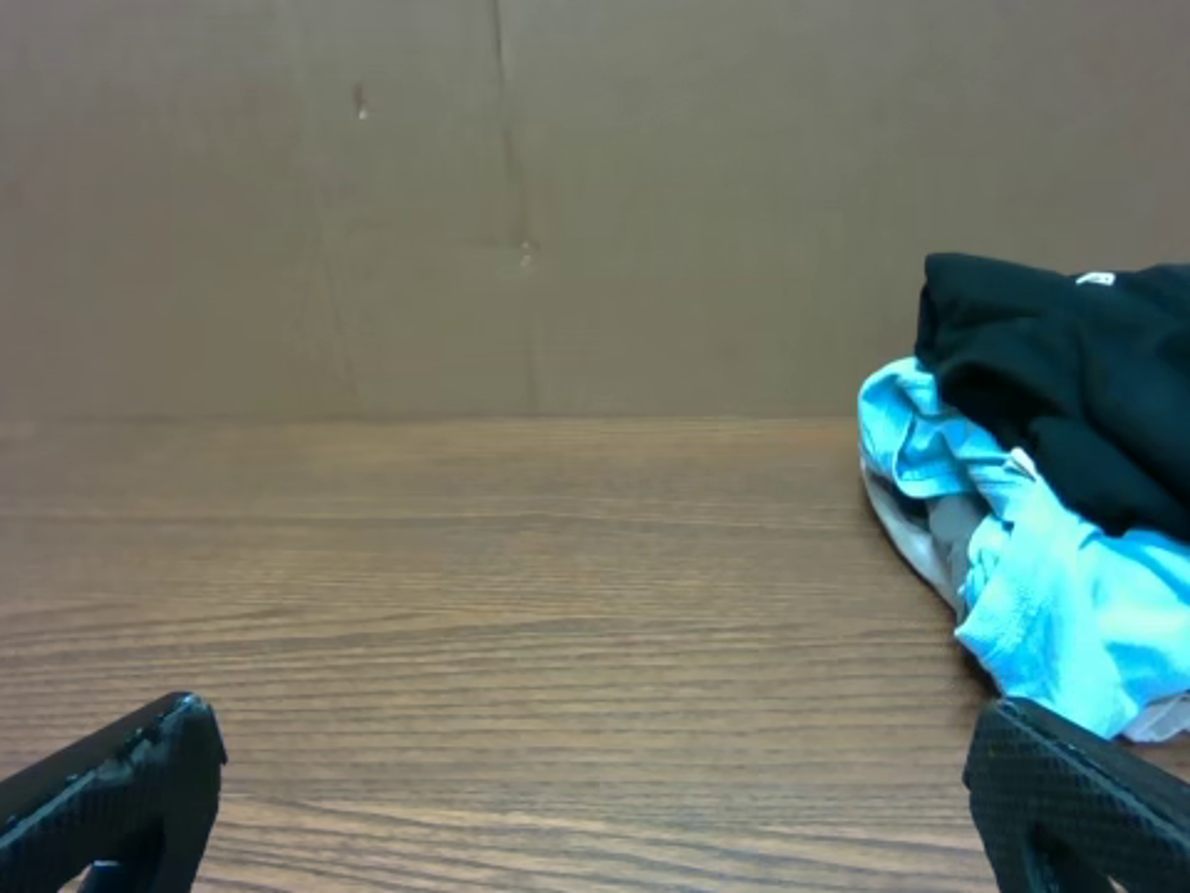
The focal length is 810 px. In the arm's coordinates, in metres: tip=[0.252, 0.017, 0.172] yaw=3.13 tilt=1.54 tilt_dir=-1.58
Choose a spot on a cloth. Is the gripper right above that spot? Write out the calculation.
Cloth: at (1186, 383)
Spot straight below the gripper: below the image
Error right in the image ≈ 0.226 m
Error up in the image ≈ 0.217 m
Image right, in the arm's axes = (cos(yaw), sin(yaw)) = (cos(3.13), sin(3.13)) = (-1.000, 0.012)
Image up, in the arm's axes = (-sin(yaw), cos(yaw)) = (-0.012, -1.000)
Move = error right · image right + error up · image up = 0.226 · (-1.000, 0.012) + 0.217 · (-0.012, -1.000) = (-0.229, -0.214) m
Goal = tip + move = (0.252, 0.017) + (-0.229, -0.214) = (0.023, -0.197) m
Distance to move = √((-0.229)² + (-0.214)²) = 0.313 m
Lined up (within 0.02 m)? 0.313 ≥ 0.02, so no
